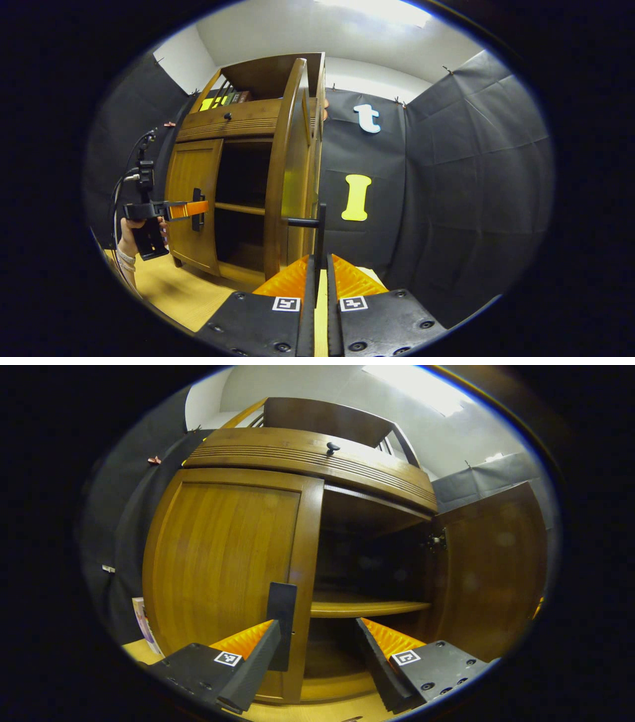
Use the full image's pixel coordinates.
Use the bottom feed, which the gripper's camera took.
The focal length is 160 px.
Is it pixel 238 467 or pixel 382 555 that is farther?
pixel 382 555

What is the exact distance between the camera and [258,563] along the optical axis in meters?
0.193

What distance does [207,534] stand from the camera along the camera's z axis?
0.603 ft

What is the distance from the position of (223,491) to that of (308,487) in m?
0.131

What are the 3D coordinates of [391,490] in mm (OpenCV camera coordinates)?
(144, -118, 258)

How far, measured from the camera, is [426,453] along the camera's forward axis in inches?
57.88

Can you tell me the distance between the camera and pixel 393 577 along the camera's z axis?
42.3cm

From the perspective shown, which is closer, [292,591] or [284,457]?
[292,591]

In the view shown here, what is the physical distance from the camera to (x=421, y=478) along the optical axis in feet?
0.992

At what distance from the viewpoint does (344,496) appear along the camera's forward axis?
0.260 m

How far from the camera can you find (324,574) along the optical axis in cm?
60.1

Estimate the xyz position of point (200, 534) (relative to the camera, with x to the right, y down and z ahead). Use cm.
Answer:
(-16.3, -1.7, 18.1)

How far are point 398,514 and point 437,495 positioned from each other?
1122mm

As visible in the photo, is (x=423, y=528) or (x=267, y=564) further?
(x=423, y=528)

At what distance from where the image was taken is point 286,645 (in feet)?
0.476

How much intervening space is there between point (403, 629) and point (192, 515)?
0.527m

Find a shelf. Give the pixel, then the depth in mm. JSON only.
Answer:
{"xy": [367, 607], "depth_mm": 270}

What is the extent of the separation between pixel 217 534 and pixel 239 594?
0.096 m
